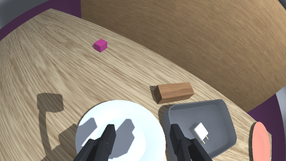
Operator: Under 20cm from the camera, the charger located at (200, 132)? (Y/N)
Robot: N.
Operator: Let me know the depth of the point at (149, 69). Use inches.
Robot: 14.7in.
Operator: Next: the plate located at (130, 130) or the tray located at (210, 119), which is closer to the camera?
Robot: The plate.
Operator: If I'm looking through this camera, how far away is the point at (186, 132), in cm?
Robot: 27.0cm.
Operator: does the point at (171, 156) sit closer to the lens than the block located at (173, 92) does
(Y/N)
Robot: Y.
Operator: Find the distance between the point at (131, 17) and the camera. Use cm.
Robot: 69.5cm.
